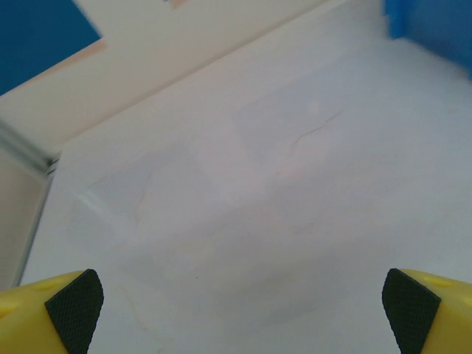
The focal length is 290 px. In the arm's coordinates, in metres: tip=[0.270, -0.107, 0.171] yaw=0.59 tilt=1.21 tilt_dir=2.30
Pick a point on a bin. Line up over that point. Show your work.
Bin: at (431, 29)
Going straight down, the gripper lands: below the image
Offset right in the image ≈ 0.189 m
Offset up in the image ≈ 0.303 m
Image right, in the arm's axes = (cos(yaw), sin(yaw)) = (cos(0.59), sin(0.59)) = (0.831, 0.556)
Image up, in the arm's axes = (-sin(yaw), cos(yaw)) = (-0.556, 0.831)
Move = offset right * image right + offset up * image up = 0.189 * (0.831, 0.556) + 0.303 * (-0.556, 0.831) = (-0.011, 0.357) m
Target = tip + move = (0.270, -0.107) + (-0.011, 0.357) = (0.259, 0.250) m
Distance to move = sqrt((-0.011)^2 + 0.357^2) = 0.357 m
Lined up to begin with (within 0.02 m)? 0.357 >= 0.02, so no
